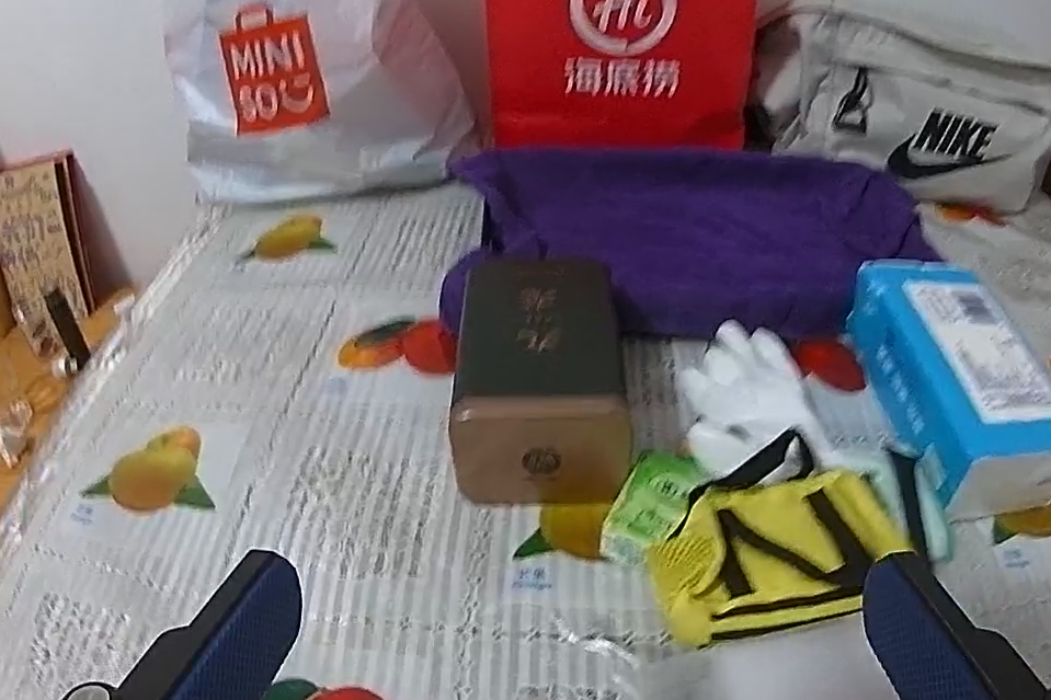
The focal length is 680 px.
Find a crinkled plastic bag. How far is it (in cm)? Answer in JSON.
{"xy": [298, 20], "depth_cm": 41.3}
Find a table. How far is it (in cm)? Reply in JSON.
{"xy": [399, 588], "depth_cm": 28.1}
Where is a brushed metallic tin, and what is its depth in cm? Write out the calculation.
Pixel: (541, 370)
Endpoints: (452, 376), (624, 379)
Span in pixels = √((624 - 452)² + (379 - 376)²) = 172 px
Actual span ≈ 7.7 cm
Distance = focal length · actual span / span in pixels = 680 · 7.7 / 172 = 30.4 cm
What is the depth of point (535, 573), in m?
0.292
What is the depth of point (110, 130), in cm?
63.2
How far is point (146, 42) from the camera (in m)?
0.572
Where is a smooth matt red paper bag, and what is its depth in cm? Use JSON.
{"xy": [623, 10], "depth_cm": 49.9}
